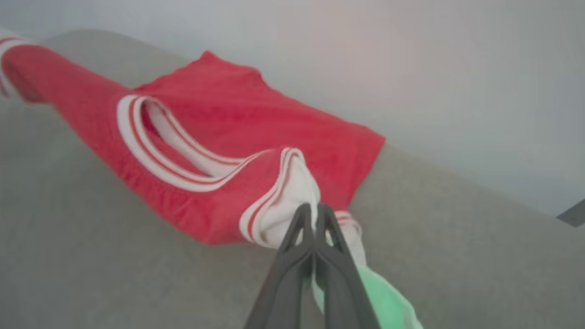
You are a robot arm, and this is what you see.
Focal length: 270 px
- camera proximity the spot at <185, 309> vs the spot at <380, 4>: The spot at <185, 309>
- extra depth of the spot at <224, 1> over the spot at <496, 216>: 270 millimeters
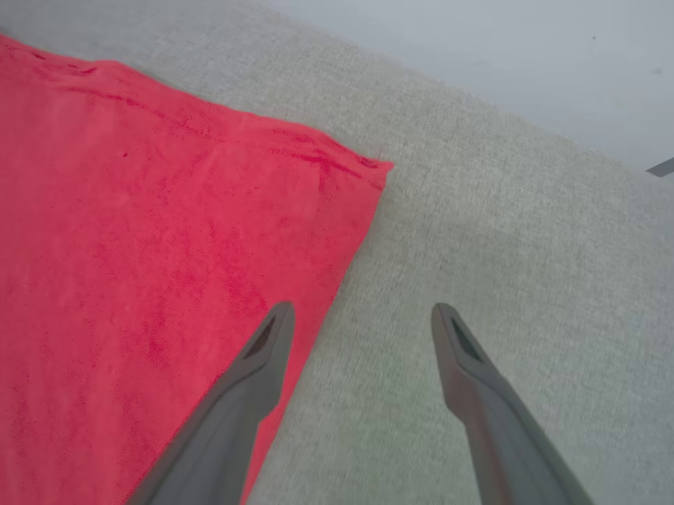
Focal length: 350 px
- camera proximity the spot at <368, 449> vs the spot at <74, 106>: The spot at <368, 449>
- extra depth of the spot at <269, 34> over the spot at <573, 339>: 49 millimeters
